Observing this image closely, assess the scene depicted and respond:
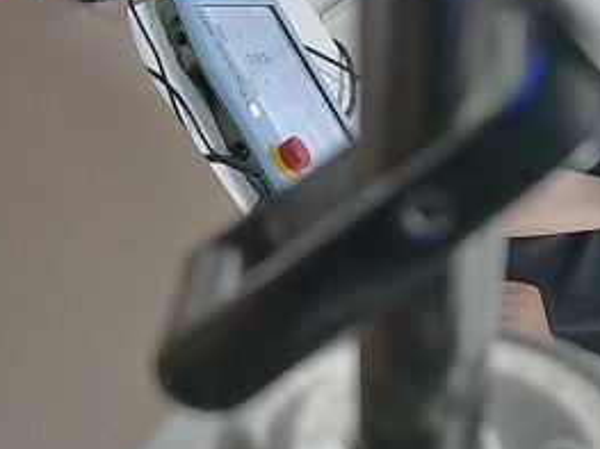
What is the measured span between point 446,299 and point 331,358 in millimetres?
31

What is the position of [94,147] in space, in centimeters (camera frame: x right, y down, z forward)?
(-10.2, -3.8, 52.6)

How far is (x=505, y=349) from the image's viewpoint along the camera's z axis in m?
0.155

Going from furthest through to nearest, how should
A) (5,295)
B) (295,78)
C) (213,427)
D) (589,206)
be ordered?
(589,206) → (295,78) → (5,295) → (213,427)

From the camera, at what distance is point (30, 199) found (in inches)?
18.17

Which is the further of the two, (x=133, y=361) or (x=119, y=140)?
(x=119, y=140)

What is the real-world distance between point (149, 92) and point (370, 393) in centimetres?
48.7

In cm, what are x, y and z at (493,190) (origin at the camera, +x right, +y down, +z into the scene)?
(2.1, -0.4, 11.5)

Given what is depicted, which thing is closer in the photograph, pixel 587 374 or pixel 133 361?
pixel 587 374

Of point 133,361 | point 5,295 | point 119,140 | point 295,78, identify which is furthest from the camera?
point 295,78

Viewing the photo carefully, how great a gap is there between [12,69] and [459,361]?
412 millimetres

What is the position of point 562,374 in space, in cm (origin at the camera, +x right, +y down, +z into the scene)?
(3.8, 2.2, 15.0)

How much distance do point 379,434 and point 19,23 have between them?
43.6 centimetres

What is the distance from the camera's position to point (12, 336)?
16.07 inches

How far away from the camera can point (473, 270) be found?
0.123 m

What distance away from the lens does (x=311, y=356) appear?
124 millimetres

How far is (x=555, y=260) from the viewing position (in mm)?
1344

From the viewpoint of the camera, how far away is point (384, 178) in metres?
0.119

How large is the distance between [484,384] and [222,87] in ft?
2.514

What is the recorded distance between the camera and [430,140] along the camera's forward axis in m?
0.117

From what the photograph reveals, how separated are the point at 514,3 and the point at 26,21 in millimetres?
453

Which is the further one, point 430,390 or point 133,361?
point 133,361

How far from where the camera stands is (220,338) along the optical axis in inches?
4.90
